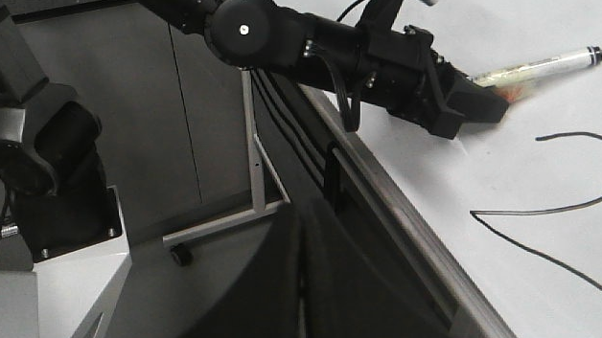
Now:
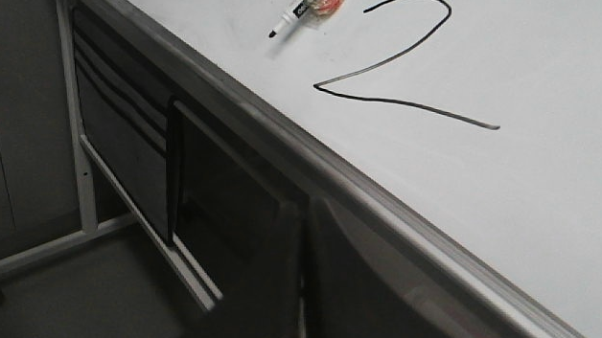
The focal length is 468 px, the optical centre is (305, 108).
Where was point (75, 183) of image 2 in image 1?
[248, 169]
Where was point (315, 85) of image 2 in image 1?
[472, 212]
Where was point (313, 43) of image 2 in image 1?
[474, 161]
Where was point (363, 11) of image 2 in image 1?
[535, 139]
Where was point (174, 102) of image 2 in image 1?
[333, 150]
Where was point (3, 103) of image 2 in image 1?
[194, 105]
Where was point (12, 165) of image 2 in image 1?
[201, 153]
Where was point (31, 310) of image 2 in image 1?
[211, 272]
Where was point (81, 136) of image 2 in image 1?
[253, 135]
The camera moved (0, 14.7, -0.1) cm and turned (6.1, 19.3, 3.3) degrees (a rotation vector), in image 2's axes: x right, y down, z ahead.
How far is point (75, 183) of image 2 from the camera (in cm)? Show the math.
Match in image 1: (248, 169)
Lens distortion: small
Corrected for the turn = (248, 169) rotated by (-6.1, -19.3, -3.3) degrees = (77, 239)
Disparity in y = 239 - 183 = 56 px
Pixels from centre = 239 - 108 = 131 px
Depth = (focal length * move down - pixels from centre * move ahead) / disparity = (468 * 14.7 - 131 * (-0.1)) / 56 = (6879.6 - (-13.1)) / 56 = 6892.7 / 56 = 123.1 cm
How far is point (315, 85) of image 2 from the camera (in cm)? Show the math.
Match in image 1: (472, 212)
Lens distortion: small
Corrected for the turn = (472, 212) rotated by (-6.1, -19.3, -3.3) degrees = (317, 253)
Disparity in y = 253 - 85 = 168 px
Pixels from centre = 253 - 108 = 145 px
Depth = (focal length * move down - pixels from centre * move ahead) / disparity = (468 * 14.7 - 145 * (-0.1)) / 168 = (6879.6 - (-14.5)) / 168 = 6894.1 / 168 = 41.0 cm
